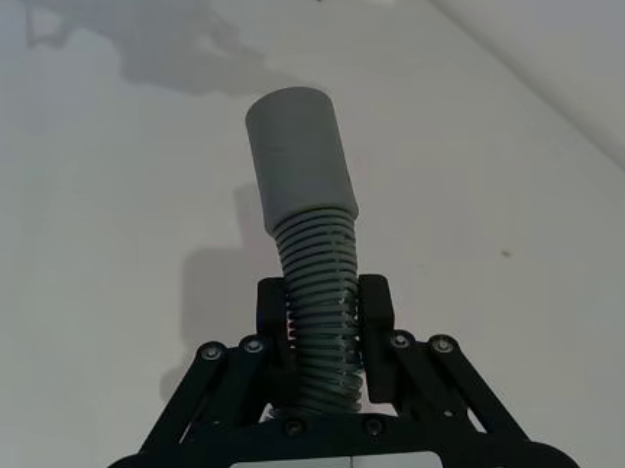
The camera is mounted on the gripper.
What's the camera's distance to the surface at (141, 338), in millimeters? 284
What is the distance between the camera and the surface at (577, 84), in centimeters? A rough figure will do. 43
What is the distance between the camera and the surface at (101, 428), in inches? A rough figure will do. 10
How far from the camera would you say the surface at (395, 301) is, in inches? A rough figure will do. 12
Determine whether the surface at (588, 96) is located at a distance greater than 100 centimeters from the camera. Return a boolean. False
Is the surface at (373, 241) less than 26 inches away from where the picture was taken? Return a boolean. True
